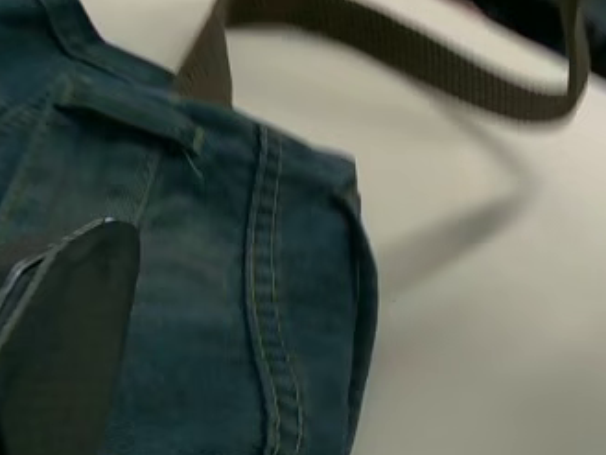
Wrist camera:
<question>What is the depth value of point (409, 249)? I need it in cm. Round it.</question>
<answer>30 centimeters</answer>
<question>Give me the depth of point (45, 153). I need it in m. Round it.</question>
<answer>0.26 meters</answer>
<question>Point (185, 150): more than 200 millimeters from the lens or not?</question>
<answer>Yes</answer>
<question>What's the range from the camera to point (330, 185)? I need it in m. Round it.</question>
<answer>0.30 meters</answer>
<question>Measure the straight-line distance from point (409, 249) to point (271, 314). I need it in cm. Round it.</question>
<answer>9 centimeters</answer>
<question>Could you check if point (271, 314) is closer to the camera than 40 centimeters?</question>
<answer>Yes</answer>
